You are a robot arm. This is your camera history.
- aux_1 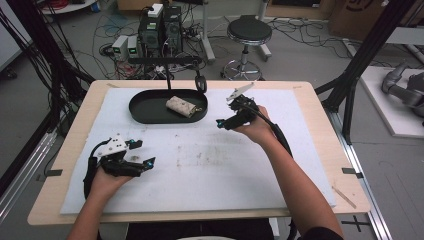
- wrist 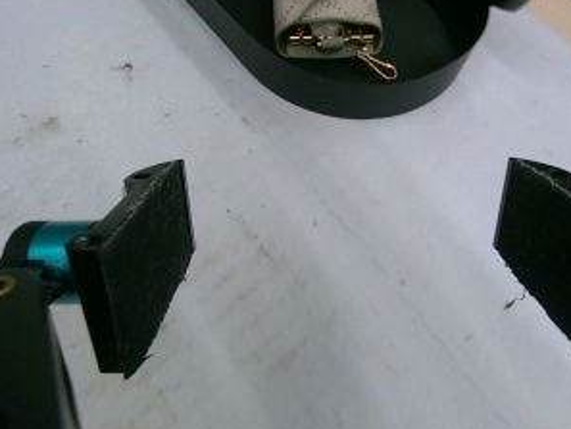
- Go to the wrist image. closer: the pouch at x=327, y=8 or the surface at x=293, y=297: surface at x=293, y=297
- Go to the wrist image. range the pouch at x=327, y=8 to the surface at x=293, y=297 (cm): 15.1
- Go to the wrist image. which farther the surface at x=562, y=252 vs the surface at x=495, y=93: surface at x=495, y=93
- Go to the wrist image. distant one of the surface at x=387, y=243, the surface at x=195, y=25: surface at x=195, y=25
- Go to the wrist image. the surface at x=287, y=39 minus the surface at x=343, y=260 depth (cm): 3.6
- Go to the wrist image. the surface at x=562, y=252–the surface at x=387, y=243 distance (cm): 11.6
